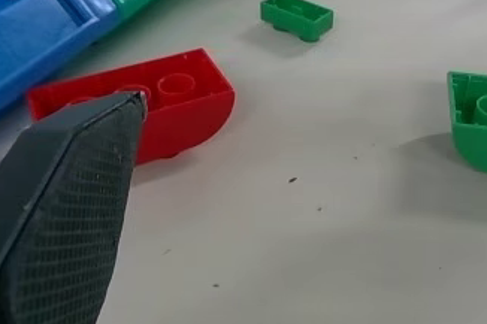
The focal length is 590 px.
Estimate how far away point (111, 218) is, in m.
0.086
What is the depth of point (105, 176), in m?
0.083
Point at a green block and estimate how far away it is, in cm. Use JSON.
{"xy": [308, 20], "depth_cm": 27.4}
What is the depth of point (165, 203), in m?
0.186
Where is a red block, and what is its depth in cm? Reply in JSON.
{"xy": [188, 94], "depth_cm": 19.6}
